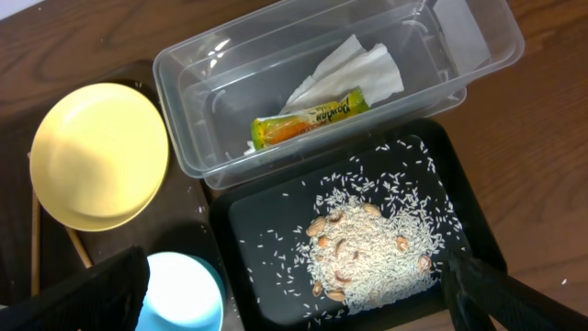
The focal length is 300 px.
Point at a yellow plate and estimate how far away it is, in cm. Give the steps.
Position in the image: (99, 156)
Endpoints: (46, 209), (153, 103)
Span in pixels = √((153 - 46)² + (209 - 103)²) = 151 px
Physical span ≈ 18.7 cm
Distance = focal length × physical span / span in pixels = 300 × 18.7 / 151 = 37.2 cm
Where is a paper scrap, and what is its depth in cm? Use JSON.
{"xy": [354, 68], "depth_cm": 33.3}
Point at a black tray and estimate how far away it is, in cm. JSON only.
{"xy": [267, 221], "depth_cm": 35.2}
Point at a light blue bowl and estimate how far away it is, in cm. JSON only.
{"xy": [185, 290], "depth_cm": 34.8}
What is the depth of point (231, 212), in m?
0.357
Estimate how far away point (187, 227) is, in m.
0.362
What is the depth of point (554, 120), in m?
0.334
